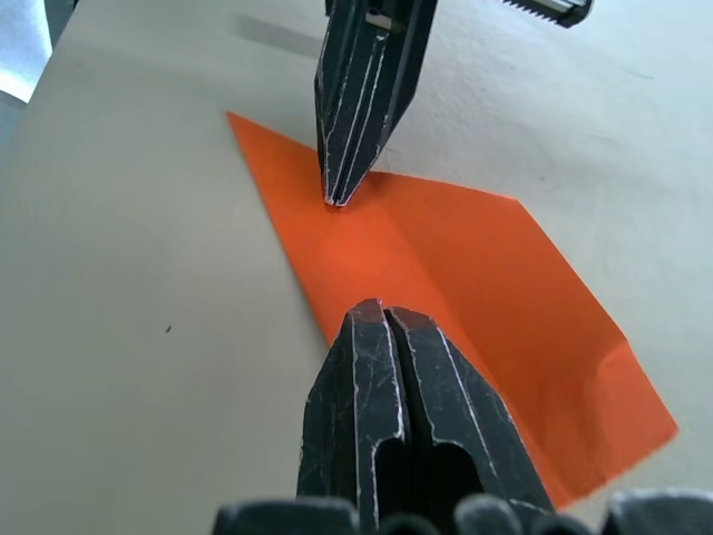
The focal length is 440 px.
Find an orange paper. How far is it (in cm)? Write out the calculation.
Pixel: (459, 255)
Edge pixels: (236, 136), (663, 443)
Apparent size = √((663 - 236)² + (443 - 136)²) = 526 px
Real size ≈ 16.3 cm
Distance = focal length · real size / apparent size = 440 · 16.3 / 526 = 13.6 cm
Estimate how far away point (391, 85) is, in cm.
13.0
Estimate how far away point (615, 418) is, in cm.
12.1
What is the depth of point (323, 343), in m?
0.118
